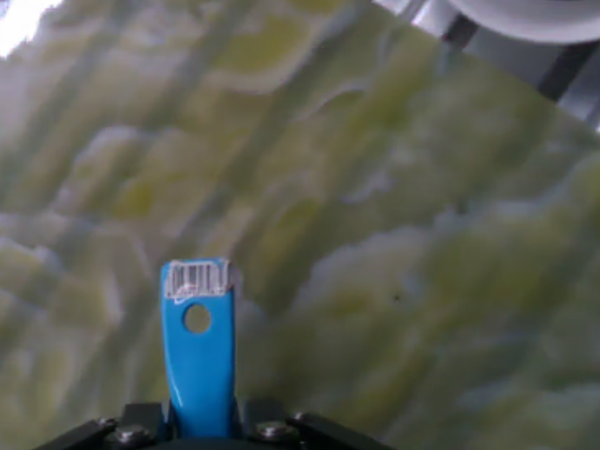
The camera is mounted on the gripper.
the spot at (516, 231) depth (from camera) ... 288 mm
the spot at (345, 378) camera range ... 283 mm
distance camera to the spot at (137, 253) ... 283 mm
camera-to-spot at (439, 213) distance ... 287 mm
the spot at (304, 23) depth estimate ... 290 mm
